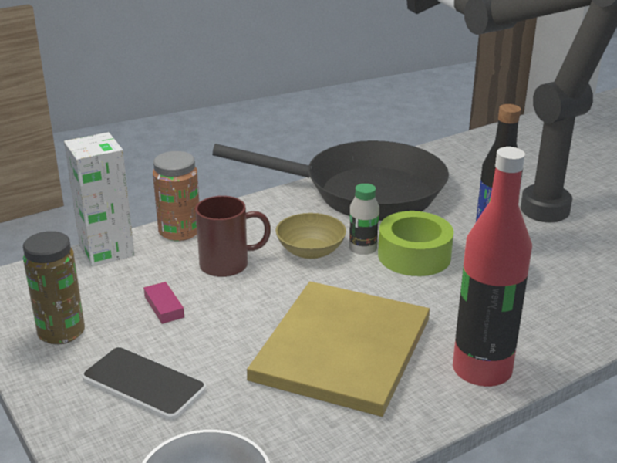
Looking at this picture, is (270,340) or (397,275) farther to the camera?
(397,275)

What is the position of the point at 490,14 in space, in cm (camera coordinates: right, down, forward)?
(29.7, -35.6, 144.6)

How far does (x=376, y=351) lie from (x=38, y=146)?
7.337ft

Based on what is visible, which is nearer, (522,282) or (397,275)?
(522,282)

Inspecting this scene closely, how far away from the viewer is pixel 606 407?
2298 mm

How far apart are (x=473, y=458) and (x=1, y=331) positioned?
132.2 centimetres

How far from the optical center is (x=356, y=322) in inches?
46.12

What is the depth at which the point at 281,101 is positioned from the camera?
4087mm

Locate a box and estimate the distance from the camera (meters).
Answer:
(100, 198), 1.277 meters

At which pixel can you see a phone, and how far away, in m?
[144, 383], 1.083 m

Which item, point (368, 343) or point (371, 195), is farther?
point (371, 195)

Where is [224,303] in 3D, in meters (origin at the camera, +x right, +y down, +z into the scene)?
(-0.119, 0.102, 1.243)

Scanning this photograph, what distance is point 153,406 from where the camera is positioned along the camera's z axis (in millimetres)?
1047

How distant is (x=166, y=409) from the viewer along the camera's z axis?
1.043 m

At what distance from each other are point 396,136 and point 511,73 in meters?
0.925

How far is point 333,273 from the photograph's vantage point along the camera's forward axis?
131.0cm

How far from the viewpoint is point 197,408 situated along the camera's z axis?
3.465ft

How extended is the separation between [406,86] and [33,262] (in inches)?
131.95

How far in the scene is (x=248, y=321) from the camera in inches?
47.52
